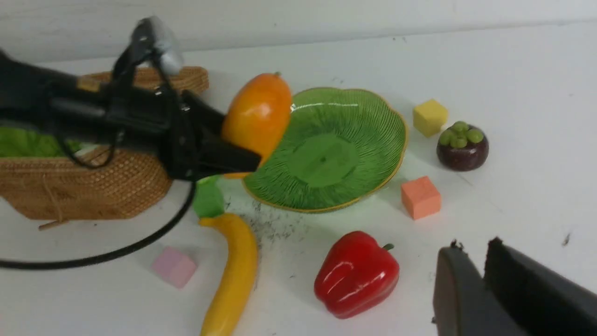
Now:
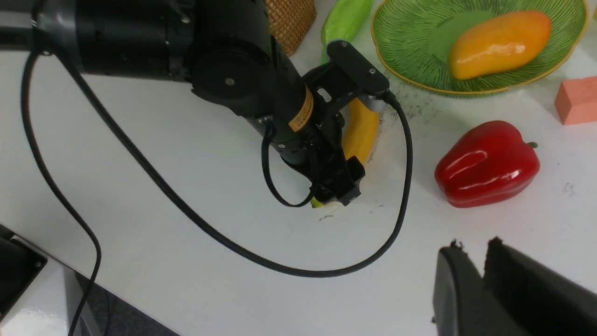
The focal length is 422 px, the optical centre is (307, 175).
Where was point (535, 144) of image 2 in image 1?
[391, 246]
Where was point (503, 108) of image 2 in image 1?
[363, 214]
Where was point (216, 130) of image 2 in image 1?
[90, 291]
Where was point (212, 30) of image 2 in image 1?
moved
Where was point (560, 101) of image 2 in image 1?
[405, 200]
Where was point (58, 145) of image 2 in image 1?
out of view
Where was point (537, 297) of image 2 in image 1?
on the gripper
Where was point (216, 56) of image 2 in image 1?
moved
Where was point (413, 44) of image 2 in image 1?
[276, 169]
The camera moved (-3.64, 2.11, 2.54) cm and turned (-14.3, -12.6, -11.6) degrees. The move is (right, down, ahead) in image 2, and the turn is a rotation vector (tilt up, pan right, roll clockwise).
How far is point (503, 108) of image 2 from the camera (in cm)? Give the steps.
Match in image 1: (363, 214)
Lens distortion: small
Without the rotation = (363, 214) rotated by (14.3, 12.6, 11.6) degrees = (464, 129)
Disparity in x = 464 - 503 = -39 px
Pixels from centre = 464 - 307 = 157 px
Depth = (focal length × move right - pixels from centre × move ahead) / disparity = (422 × (-3.64) - 157 × 2.54) / (-39) = (-1536.08 - 398.78) / (-39) = -1934.86 / (-39) = 49.6 cm
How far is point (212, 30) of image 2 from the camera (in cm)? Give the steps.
Match in image 1: it moved, so can't triangulate
Estimated depth ≈ 25.1 cm
